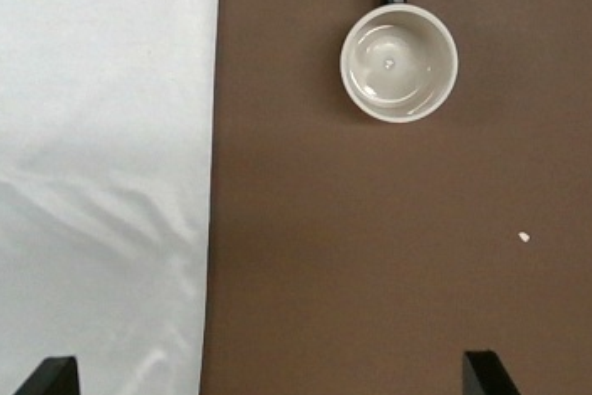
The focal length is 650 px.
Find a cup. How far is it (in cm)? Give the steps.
Location: (401, 56)
Endpoints: (368, 114), (430, 12)
Span in the image = sqrt((430 - 368)**2 + (114 - 12)**2) = 119 px
Actual span ~ 10.4 cm
Distance = focal length * actual span / span in the image = 650 * 10.4 / 119 = 56.8 cm
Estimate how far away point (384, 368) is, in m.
0.63
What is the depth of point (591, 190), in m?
0.61
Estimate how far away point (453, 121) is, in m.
0.61
